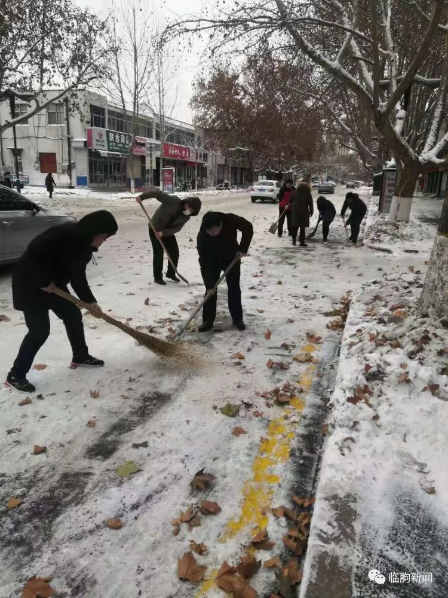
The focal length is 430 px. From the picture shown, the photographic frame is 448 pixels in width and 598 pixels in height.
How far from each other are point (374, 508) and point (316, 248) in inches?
374

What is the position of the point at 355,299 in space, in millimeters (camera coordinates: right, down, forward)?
(1796, 12, 5891)

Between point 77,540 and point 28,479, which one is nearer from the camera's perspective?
point 77,540

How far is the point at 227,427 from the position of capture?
3.26 meters

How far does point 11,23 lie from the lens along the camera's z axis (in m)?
17.2

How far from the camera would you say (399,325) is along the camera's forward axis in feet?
13.8

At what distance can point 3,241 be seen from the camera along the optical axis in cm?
690

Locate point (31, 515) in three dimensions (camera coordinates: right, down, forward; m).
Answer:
(-1.08, 1.21, 2.41)

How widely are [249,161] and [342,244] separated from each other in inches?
1756

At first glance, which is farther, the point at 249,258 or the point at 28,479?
the point at 249,258

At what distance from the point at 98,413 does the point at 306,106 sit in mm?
18300

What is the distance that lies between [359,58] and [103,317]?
10435 mm

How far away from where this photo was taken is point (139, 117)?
4191 cm

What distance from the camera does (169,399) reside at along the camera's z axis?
3643 millimetres

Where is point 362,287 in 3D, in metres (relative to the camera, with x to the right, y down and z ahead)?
(2.12, -0.17, 6.58)

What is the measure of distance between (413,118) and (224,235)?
22.2 metres

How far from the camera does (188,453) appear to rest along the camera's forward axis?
2945 millimetres

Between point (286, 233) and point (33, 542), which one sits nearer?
point (33, 542)

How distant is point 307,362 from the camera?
441cm

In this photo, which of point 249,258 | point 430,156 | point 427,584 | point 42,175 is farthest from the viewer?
point 42,175

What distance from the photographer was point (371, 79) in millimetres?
12336

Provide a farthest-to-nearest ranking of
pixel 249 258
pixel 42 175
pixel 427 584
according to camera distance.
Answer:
pixel 42 175 > pixel 249 258 > pixel 427 584

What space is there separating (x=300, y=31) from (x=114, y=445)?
12519 mm
